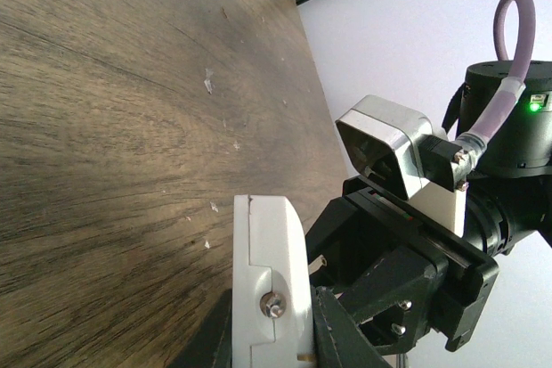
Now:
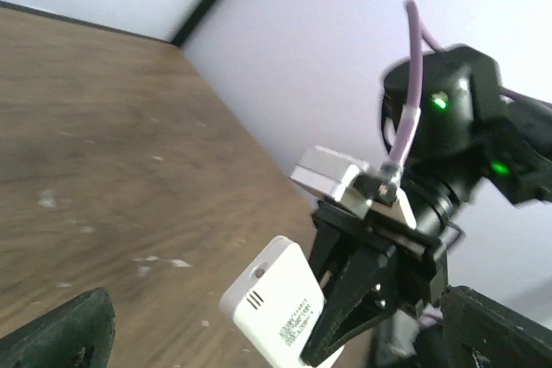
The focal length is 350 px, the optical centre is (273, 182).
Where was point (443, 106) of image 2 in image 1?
moved
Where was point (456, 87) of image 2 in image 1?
moved
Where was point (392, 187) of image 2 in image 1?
moved
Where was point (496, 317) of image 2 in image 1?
on the gripper
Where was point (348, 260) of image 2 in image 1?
moved
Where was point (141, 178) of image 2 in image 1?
[273, 114]
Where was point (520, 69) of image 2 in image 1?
out of view
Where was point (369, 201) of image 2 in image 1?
moved
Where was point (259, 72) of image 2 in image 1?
[366, 66]
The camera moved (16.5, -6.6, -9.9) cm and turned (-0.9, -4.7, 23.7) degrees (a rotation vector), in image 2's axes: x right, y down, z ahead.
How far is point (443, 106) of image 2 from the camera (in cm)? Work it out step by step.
Match in image 1: it moved, so can't triangulate
Depth: about 22.8 cm
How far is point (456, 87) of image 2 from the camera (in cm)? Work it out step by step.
Match in image 1: it moved, so can't triangulate
Depth: about 22.4 cm
